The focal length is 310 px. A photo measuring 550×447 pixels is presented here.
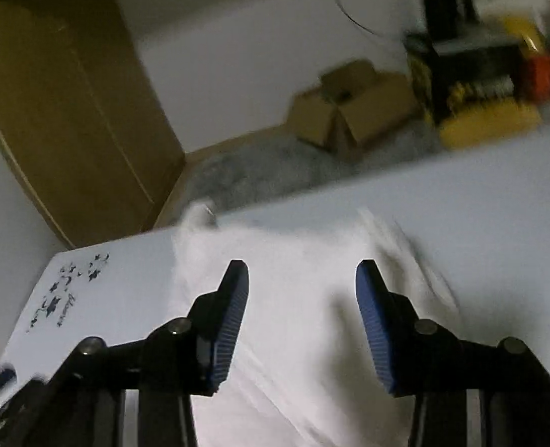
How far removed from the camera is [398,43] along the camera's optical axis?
4.516 feet

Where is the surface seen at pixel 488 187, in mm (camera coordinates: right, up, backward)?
(366, 53, -439)

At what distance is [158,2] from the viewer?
1343mm

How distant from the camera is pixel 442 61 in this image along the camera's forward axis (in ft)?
3.498

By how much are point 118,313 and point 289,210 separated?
37.2 cm

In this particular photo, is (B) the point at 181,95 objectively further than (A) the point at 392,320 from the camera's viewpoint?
Yes

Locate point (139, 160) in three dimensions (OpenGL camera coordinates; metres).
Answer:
(-0.674, 0.293, -1.401)

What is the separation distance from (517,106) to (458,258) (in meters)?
1.332

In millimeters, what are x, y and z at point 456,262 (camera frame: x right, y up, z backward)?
(238, -58, -361)

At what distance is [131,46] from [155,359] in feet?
5.929

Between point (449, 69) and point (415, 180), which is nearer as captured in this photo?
point (415, 180)

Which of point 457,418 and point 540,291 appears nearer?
point 457,418

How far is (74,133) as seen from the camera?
97.5 centimetres

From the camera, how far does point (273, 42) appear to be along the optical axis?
146.8cm

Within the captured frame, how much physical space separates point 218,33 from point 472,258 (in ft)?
5.441

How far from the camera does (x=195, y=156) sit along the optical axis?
196.3 centimetres

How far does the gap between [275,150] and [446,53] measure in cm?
105.9

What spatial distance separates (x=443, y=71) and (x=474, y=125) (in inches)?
11.25

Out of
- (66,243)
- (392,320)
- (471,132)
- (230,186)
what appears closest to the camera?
(392,320)

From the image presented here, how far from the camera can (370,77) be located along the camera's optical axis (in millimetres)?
1383

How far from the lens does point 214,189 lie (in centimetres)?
158.4

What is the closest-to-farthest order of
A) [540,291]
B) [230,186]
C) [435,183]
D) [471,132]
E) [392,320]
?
[392,320]
[540,291]
[435,183]
[471,132]
[230,186]

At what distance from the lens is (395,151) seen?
1.270 metres
